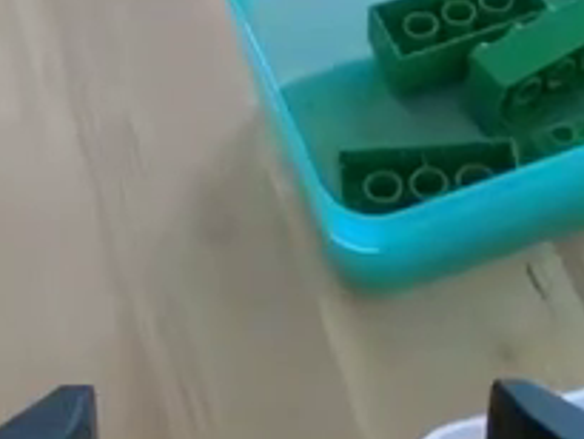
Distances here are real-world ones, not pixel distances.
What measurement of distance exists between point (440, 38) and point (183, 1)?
4.64 inches

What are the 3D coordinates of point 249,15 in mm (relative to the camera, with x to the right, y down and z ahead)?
(-17, -76, 351)

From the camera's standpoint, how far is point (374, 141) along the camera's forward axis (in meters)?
0.374

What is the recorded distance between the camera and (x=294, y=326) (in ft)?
1.091

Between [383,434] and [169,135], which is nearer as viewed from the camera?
[383,434]

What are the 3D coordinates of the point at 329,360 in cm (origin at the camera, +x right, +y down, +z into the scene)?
(1.2, 5.0, 32.5)

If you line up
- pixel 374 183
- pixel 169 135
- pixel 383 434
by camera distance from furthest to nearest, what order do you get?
pixel 169 135 > pixel 374 183 > pixel 383 434

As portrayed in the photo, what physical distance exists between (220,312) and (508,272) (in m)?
0.105

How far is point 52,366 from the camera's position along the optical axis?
1.074ft

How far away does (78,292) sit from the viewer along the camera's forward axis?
34.4cm

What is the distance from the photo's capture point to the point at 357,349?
1.073 feet

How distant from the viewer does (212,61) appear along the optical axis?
0.402 metres

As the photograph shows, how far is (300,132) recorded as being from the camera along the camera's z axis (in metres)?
0.379

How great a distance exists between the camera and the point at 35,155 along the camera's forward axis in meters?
0.378

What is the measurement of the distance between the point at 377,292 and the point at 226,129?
9.7 centimetres

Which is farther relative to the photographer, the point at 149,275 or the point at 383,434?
the point at 149,275

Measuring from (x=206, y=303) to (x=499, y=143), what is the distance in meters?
0.122

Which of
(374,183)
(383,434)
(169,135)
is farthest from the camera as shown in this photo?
(169,135)

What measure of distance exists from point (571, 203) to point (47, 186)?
0.654 feet

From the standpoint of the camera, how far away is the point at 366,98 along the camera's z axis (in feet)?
1.266

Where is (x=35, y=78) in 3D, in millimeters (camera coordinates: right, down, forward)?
(-113, -62, 401)

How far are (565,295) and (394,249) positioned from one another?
0.077 meters

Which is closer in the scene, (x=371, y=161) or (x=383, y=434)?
(x=383, y=434)
